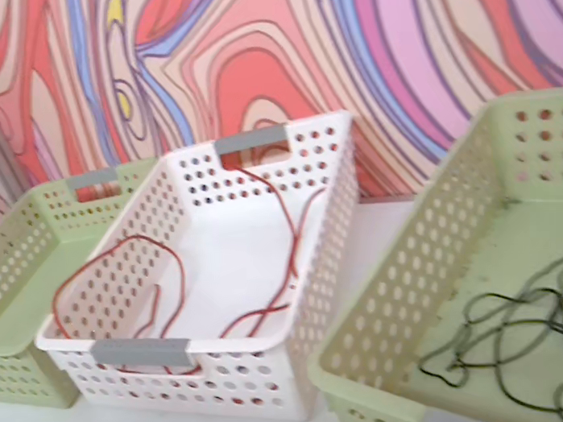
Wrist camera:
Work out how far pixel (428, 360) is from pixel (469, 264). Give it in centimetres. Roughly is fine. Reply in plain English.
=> Straight-line distance, pixel (428, 360) to pixel (469, 264): 10 cm.
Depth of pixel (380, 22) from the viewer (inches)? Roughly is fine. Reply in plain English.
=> From the viewpoint of this photo, pixel (380, 22) is 21 in away.
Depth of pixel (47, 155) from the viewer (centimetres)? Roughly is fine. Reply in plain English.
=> Relative to the camera, pixel (47, 155) sits at a depth of 78 cm.
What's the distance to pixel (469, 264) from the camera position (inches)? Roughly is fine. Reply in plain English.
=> Looking through the camera, pixel (469, 264) is about 18 in away.
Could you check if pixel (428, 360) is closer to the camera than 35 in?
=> yes
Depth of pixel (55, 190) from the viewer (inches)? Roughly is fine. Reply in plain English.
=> Along the camera's viewing axis, pixel (55, 190) is 26 in out.
